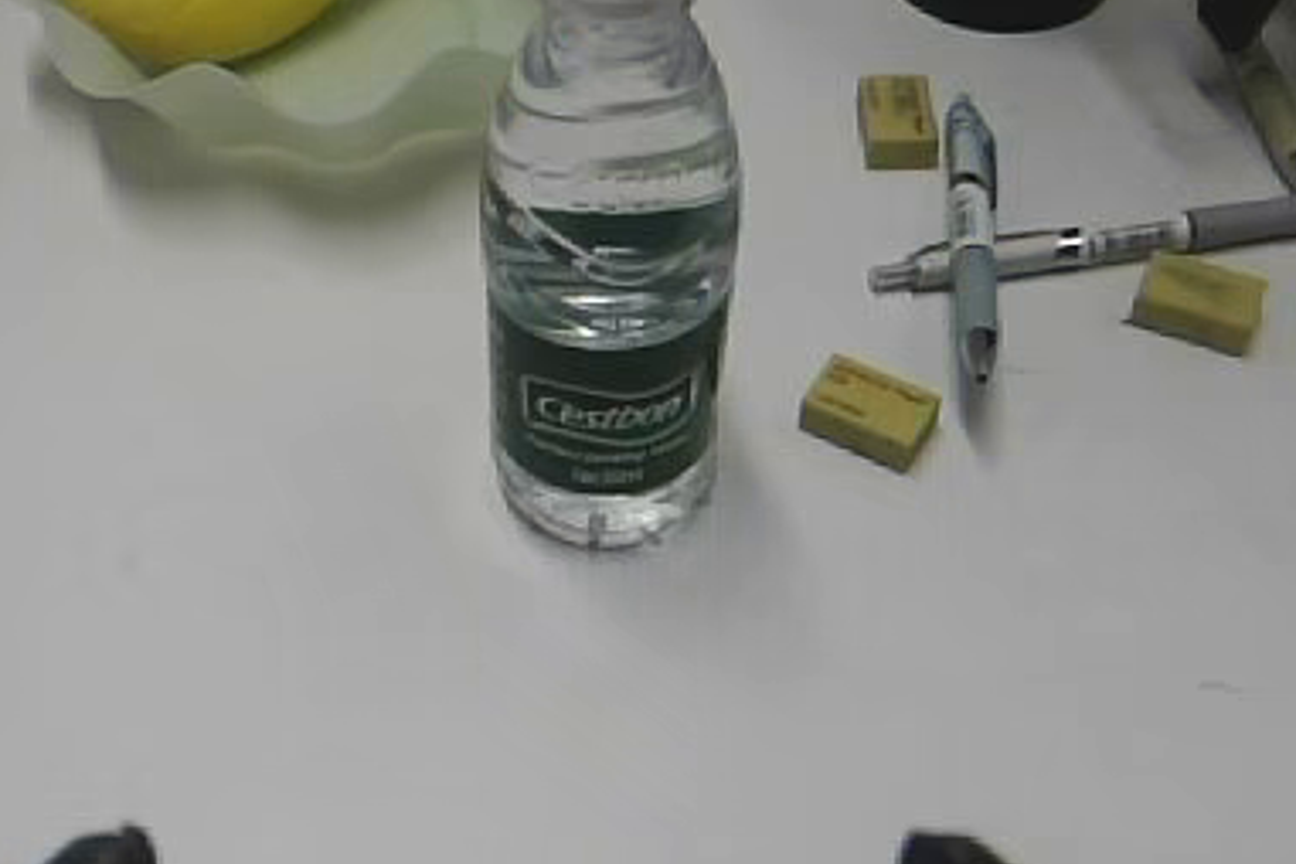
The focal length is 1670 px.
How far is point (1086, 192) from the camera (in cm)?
51.2
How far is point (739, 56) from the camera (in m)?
0.563
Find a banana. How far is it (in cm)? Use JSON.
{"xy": [226, 1], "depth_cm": 54.5}
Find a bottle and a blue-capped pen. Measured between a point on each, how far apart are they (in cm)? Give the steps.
Bottle: at (610, 141), depth ≈ 34.1 cm
Blue-capped pen: at (974, 318), depth ≈ 44.2 cm
Gap in the image plane ≈ 10.7 cm
Depth gap = 44.2 − 34.1 = 10.1 cm
Total distance = √(gap in the image plane² + depth gap²) = √(10.7² + 10.1²) = 14.7 cm
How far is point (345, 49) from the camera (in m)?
0.574
